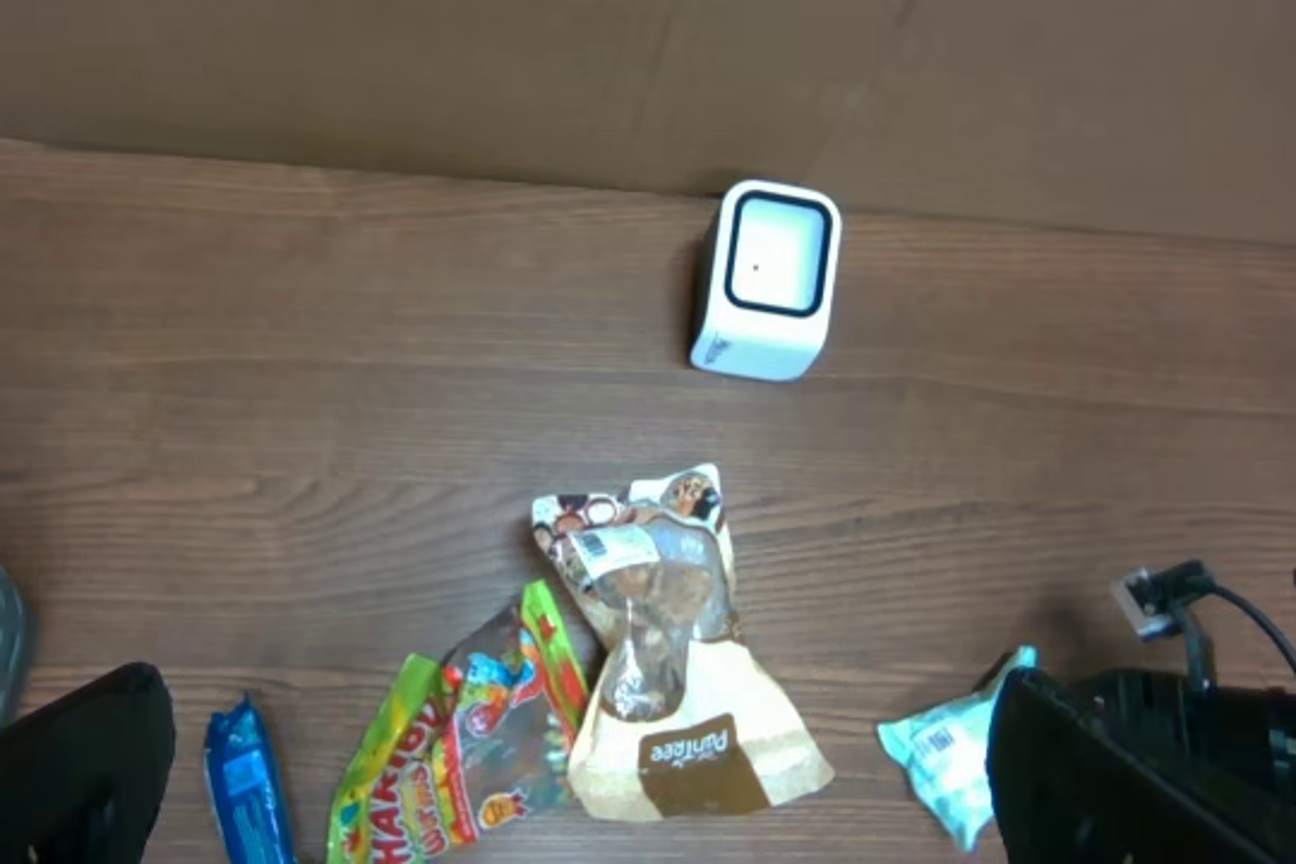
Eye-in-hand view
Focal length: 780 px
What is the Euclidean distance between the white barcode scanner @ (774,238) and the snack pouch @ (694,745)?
34.4 cm.
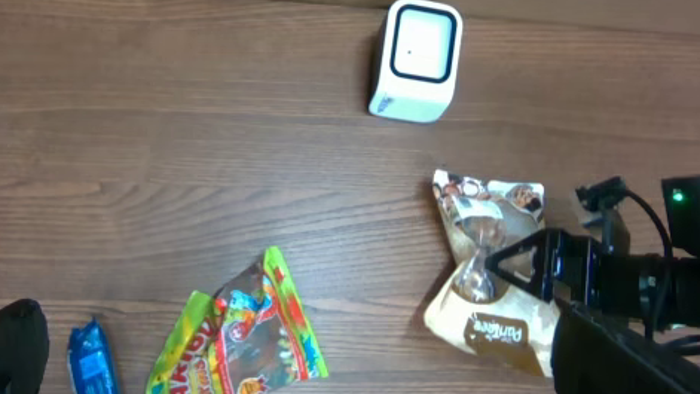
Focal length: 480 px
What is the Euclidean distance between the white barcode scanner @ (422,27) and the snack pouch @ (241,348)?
39.3 cm.
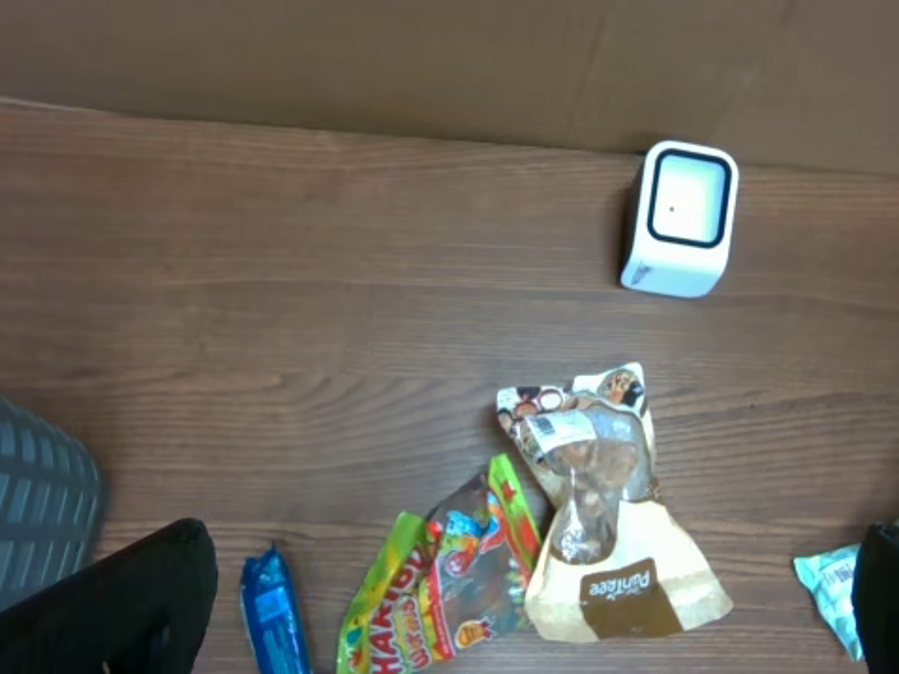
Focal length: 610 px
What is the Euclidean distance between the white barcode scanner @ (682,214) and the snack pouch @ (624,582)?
31.8 cm.
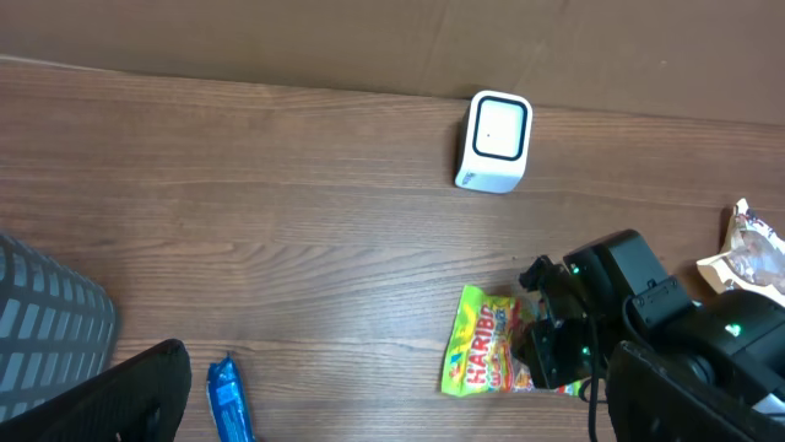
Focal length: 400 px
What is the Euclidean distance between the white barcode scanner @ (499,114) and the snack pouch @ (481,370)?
34.2 cm.
